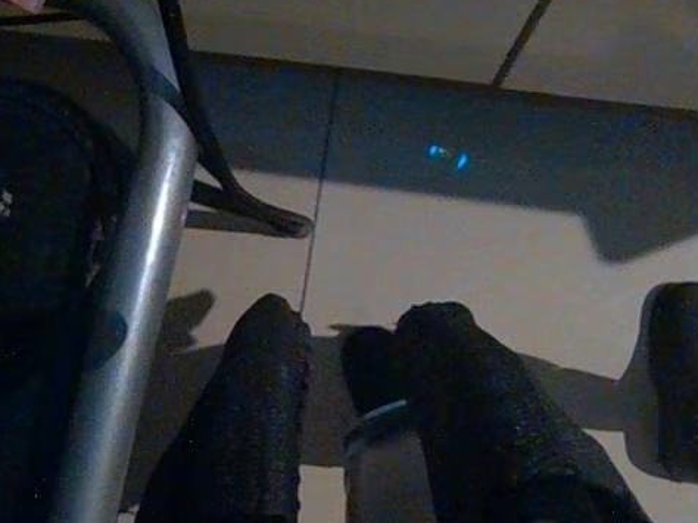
Let me know whether pixel (261, 479) is farther from the camera than 3 cm.
Answer:
Yes
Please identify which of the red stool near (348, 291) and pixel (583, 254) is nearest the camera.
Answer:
Red stool not visible
Work out how far pixel (93, 445) is from the camera's viewpoint.
Answer:
About 22.0 cm
I want to know how far pixel (159, 217) is from the grey metal stand near (128, 318).
Answer:
About 4.3 cm
